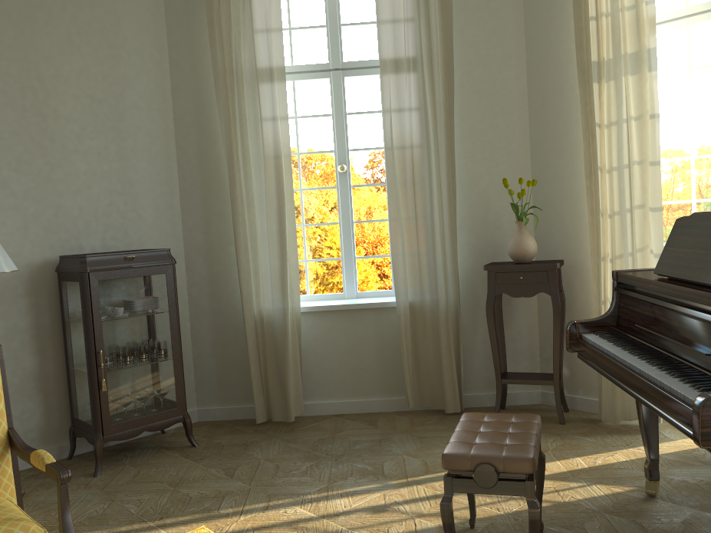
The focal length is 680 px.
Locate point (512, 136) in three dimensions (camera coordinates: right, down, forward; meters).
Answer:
(1.18, -0.98, 5.11)

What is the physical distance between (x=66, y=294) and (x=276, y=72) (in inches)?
83.9

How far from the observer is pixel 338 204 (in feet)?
18.0

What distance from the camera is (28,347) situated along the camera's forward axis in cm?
452

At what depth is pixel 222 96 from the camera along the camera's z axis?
4970 mm

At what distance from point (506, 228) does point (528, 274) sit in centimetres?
58

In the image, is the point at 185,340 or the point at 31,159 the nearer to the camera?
the point at 31,159

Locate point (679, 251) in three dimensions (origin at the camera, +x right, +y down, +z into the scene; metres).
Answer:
(1.39, -0.06, 2.90)

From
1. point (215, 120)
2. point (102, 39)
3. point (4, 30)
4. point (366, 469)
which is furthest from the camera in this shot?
point (215, 120)

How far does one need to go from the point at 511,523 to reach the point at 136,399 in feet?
8.22

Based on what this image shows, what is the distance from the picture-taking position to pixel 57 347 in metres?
4.65

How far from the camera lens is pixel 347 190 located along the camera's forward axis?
18.0 feet

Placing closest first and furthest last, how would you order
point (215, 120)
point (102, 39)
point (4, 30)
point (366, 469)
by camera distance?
point (366, 469)
point (4, 30)
point (102, 39)
point (215, 120)

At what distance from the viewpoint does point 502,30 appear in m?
5.06

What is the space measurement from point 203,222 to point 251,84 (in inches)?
43.7

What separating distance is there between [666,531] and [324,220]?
132 inches

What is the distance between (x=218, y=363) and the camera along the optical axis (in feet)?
17.5

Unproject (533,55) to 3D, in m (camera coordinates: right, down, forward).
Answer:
(1.31, -1.56, 5.01)

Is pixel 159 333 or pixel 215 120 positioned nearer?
pixel 159 333

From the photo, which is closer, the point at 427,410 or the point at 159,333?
the point at 159,333

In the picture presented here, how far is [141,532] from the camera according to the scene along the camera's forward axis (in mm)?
3421

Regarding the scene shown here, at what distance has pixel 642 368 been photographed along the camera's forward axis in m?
2.64

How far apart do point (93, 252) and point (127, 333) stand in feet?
2.50
